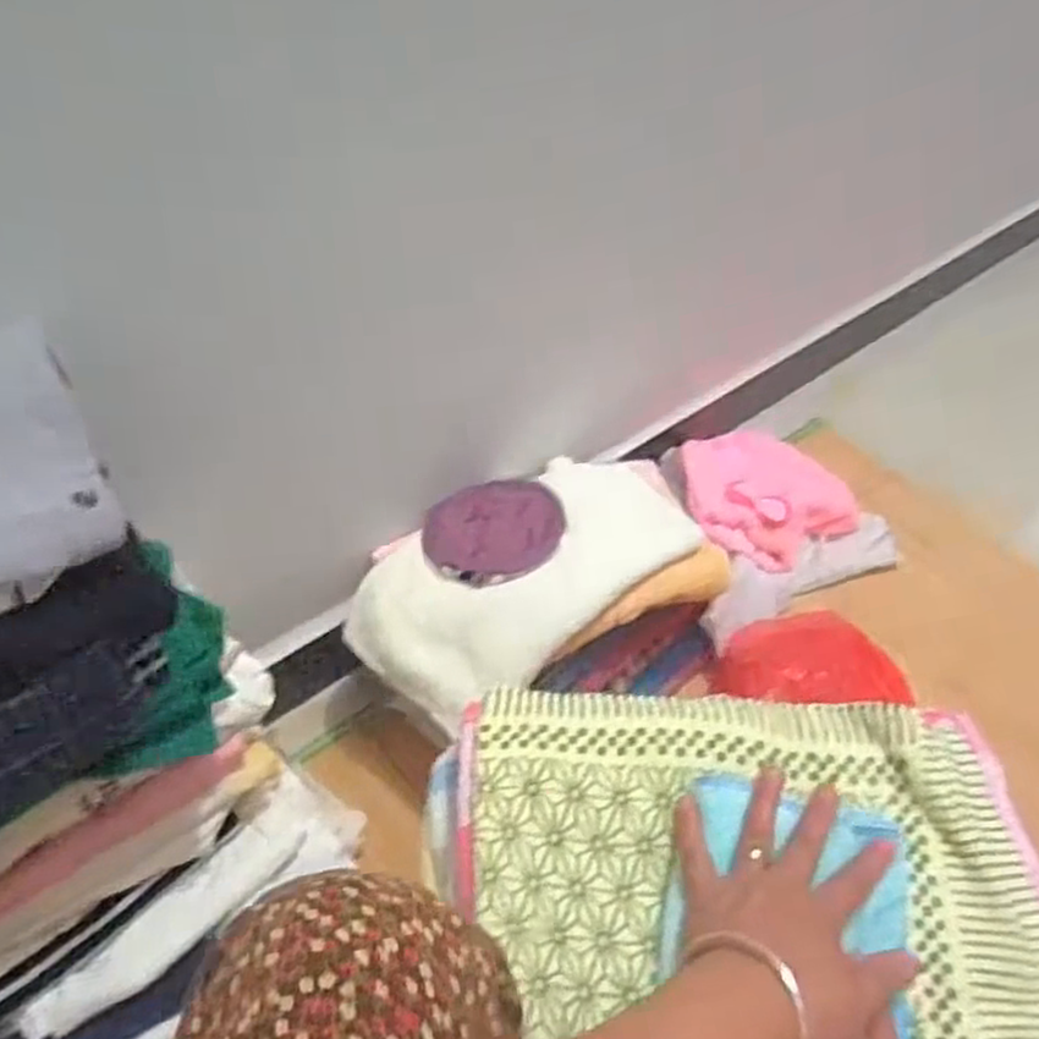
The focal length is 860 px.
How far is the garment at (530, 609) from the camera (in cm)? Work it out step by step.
Endpoints: (381, 682), (641, 470)
Actual span ≈ 32.9 cm
Span in pixels = √((641 − 381)² + (682 − 470)²) = 335 px
Depth = focal length × actual span / span in pixels = 860 × 32.9 / 335 = 84.5 cm
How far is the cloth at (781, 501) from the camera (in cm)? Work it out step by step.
Endpoints: (687, 442), (826, 539)
Actual span ≈ 21.4 cm
Span in pixels = √((826 − 687)² + (539 − 442)²) = 169 px
Depth = focal length × actual span / span in pixels = 860 × 21.4 / 169 = 108.9 cm
